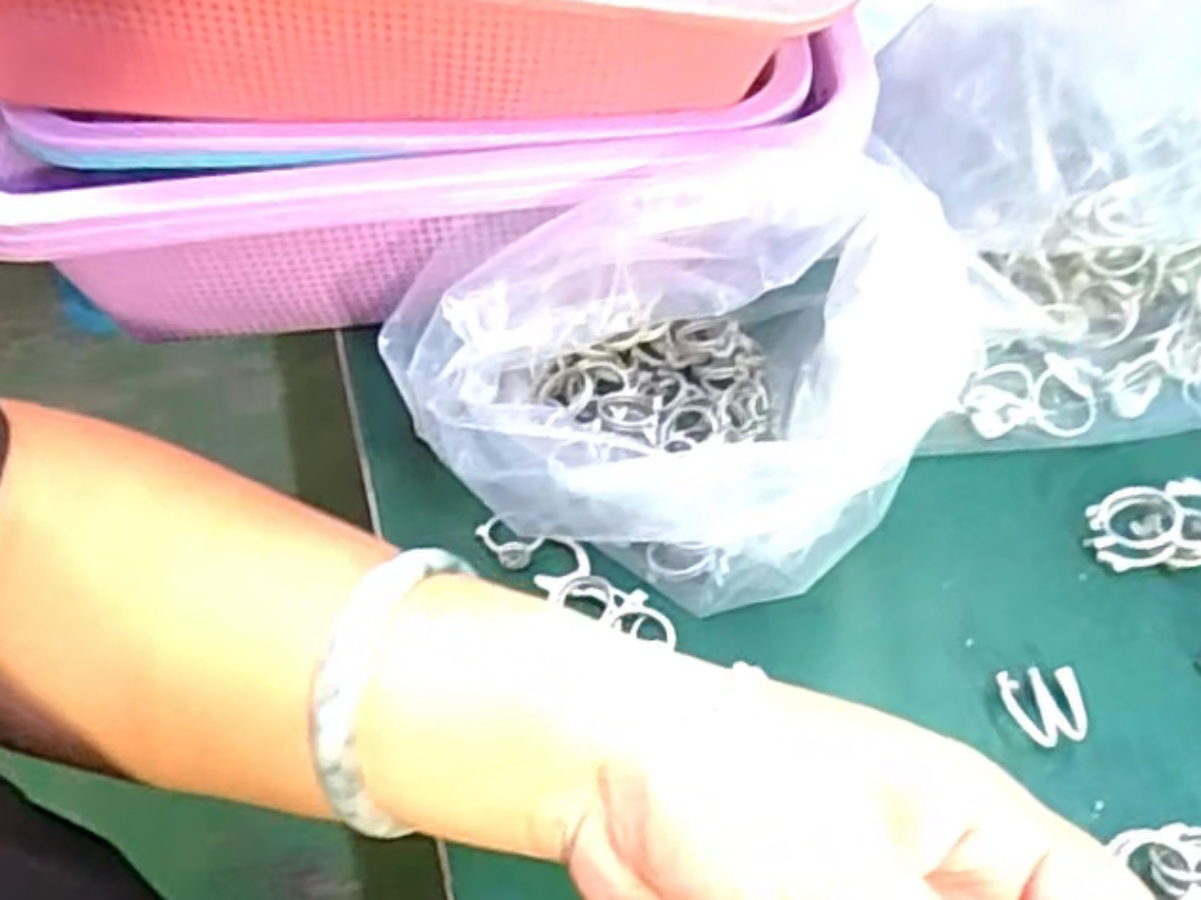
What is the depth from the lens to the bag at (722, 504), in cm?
33.2
